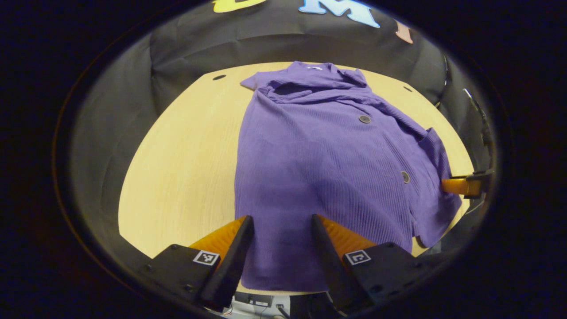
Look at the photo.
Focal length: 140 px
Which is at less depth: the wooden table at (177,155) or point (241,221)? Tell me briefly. Depth-wise, of the wooden table at (177,155) and point (241,221), the nearer is point (241,221).
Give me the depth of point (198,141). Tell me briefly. The estimated depth of point (198,141) from the camera is 227 millimeters.
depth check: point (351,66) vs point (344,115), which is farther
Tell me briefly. Depth comparison of point (351,66) and point (344,115): the farther is point (351,66).
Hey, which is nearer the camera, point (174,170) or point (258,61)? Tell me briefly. Of point (174,170) and point (258,61), the camera is closer to point (174,170).
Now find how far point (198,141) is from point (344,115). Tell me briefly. The estimated distance from point (198,141) to point (344,115) is 277 millimeters.
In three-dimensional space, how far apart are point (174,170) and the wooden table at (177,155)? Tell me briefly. The 3D distance between point (174,170) and the wooden table at (177,155) comes to 38 millimeters.
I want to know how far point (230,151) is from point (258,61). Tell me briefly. In the real scene, point (230,151) and point (258,61) are separated by 621 millimeters, point to point.
